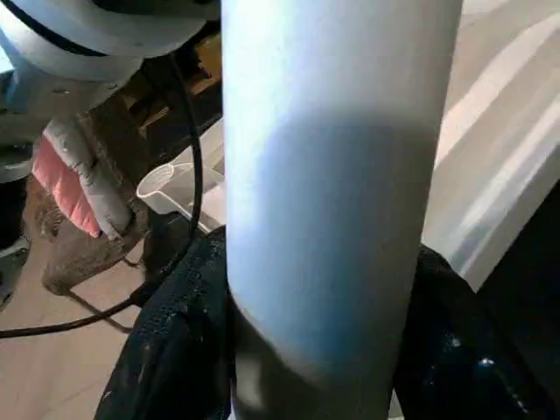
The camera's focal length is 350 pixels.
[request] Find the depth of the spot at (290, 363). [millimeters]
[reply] 73 mm
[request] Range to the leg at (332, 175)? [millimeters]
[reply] 58 mm
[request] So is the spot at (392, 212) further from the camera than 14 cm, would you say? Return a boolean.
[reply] false
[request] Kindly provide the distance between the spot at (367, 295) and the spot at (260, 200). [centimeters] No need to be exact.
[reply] 3 cm
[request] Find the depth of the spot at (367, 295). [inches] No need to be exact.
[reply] 3 in
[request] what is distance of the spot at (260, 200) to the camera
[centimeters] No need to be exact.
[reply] 6 cm
